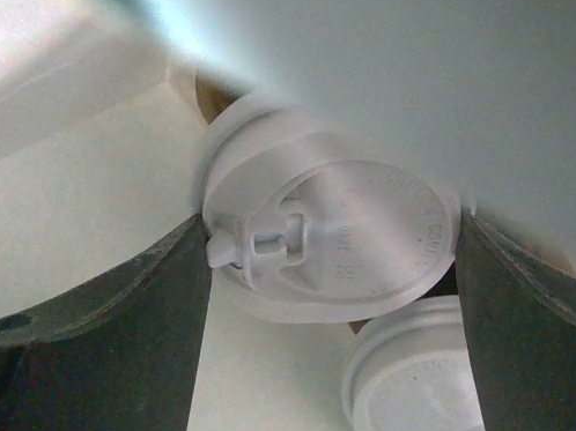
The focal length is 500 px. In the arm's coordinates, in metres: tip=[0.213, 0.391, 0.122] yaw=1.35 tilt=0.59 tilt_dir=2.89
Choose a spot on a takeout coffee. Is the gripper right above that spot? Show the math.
Takeout coffee: pixel (357, 240)
Spot straight below the gripper: (336, 215)
Error right in the picture ≈ 0.006 m
Error up in the picture ≈ -0.002 m
Picture right, in the arm's axes = (cos(yaw), sin(yaw)) = (cos(1.35), sin(1.35)) = (0.219, 0.976)
Picture up, in the arm's axes = (-sin(yaw), cos(yaw)) = (-0.976, 0.219)
Move = error right × picture right + error up × picture up = 0.006 × (0.219, 0.976) + (-0.002) × (-0.976, 0.219) = (0.003, 0.005) m
New position = tip + move = (0.213, 0.391) + (0.003, 0.005) = (0.216, 0.396) m
Distance to move = √(0.003² + 0.005²) = 0.006 m
Lined up (within 0.02 m)? 0.006 < 0.02, so yes
